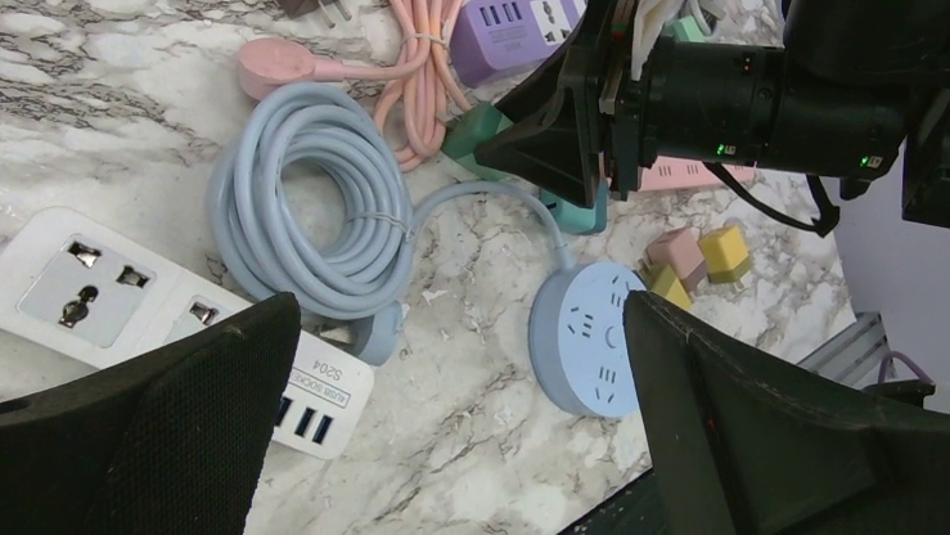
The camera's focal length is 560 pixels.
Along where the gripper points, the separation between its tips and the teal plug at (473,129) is 0.188 m.
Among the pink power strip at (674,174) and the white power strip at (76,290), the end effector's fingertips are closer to the white power strip.
